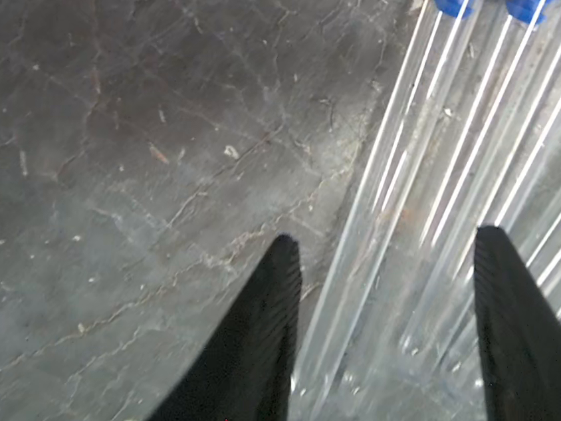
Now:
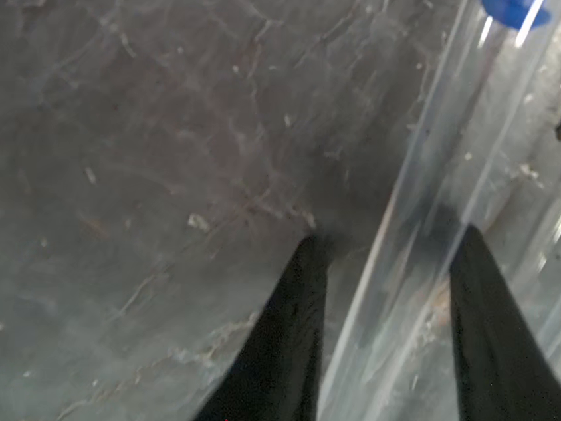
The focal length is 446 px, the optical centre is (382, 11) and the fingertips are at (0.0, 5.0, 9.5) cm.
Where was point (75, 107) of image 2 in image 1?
[158, 67]
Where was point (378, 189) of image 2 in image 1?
[353, 125]
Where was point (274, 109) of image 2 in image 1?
[287, 69]
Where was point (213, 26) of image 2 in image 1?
[253, 14]
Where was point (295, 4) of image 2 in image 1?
[304, 1]
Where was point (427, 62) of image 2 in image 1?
[385, 38]
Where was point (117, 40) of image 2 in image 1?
[192, 22]
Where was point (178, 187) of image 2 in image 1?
[220, 125]
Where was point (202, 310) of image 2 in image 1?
[228, 222]
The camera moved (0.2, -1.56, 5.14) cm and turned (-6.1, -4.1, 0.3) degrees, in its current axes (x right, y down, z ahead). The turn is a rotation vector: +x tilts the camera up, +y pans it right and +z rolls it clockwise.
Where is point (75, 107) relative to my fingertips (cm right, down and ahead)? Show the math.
Match in image 1: (158, 67)
Lens distortion: small
Corrected for the turn = (158, 67) rotated by (6.1, 4.1, -0.3) degrees = (198, 19)
Parallax in x = 198 - 75 = 123 px
Pixels from centre = 198 - 382 = -184 px
Depth = (focal length · move right - pixels from centre · move ahead) / parallax = (446 · 0.2 - (-184) · 5.14) / 123 = (89.2 - (-945.76)) / 123 = 1034.96 / 123 = 8.4 cm
Right of the camera = (x - centre x) · depth / focal length = (75 - 382) · 8.4 / 446 = -5.8 cm
Down from the camera = (y - centre y) · depth / focal length = (107 - 11) · 8.4 / 446 = 1.8 cm
From the fingertips = (right, down, depth) - fingertips = (-5.8, 1.8, 8.4) - (0.0, 5.0, 9.5) = (-5.8, -3.2, -1.1) cm
Between the fingers? no
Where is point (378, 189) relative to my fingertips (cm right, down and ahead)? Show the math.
Match in image 1: (353, 125)
Lens distortion: small
Corrected for the turn = (353, 125) rotated by (6.1, 4.1, -0.3) degrees = (386, 75)
Parallax in y = 75 - 189 = -114 px
Pixels from centre = 75 - 11 = 64 px
Depth = (focal length · move down - pixels from centre · move ahead) / parallax = (446 · (-1.56) - 64 · 5.14) / (-114) = (-695.76 - 328.96) / (-114) = -1024.72 / (-114) = 9.0 cm
Right of the camera ≈ -0.1 cm
Down from the camera ≈ 3.3 cm
From the fingertips = (right, down, depth) - fingertips = (-0.1, 3.3, 9.0) - (0.0, 5.0, 9.5) = (-0.1, -1.7, -0.5) cm
Between the fingers? maybe
